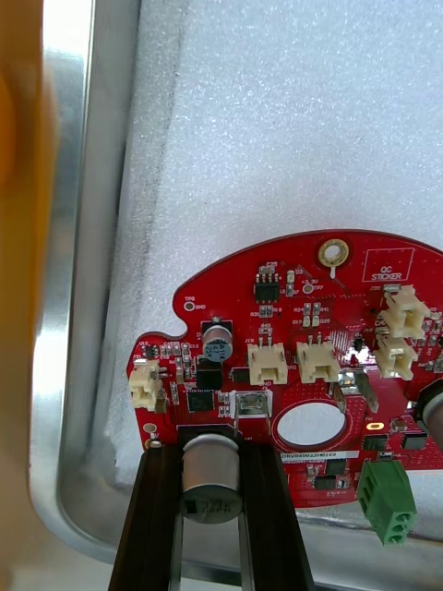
Find the real distance, not the image one, between the spot at pixel (182, 187) and the spot at pixel (71, 313). A rough figure will do. Tell me briefly.
Answer:
I'd say 2 inches.
What is the depth value of the spot at pixel (182, 187)? A rough figure will do. Tell me briefly.
Answer:
The depth is 4 inches.
farther from camera: the spot at pixel (117, 501) or the metal tray at (69, 278)? Tell me briefly.
Answer:
It's the spot at pixel (117, 501).
Can you tell how far the round red circuit board at (294, 341) is from the camera? A rough figure will do. Tell me briefly.
Answer:
The camera is 4 inches from the round red circuit board at (294, 341).
I'd like to know how much farther the spot at pixel (185, 550) is than the spot at pixel (190, 39) from where the camera is. A rough figure will do. Tell me briefly.
Answer:
Looks like 2 inches.
Can you tell how far the spot at pixel (156, 81) is from the camera? A rough figure will do. Tell me briefly.
Answer:
I'd say 4 inches.
I'd like the distance from the camera to the spot at pixel (257, 217). A rough figure will do. Tell me briefly.
Answer:
It's 4 inches away.
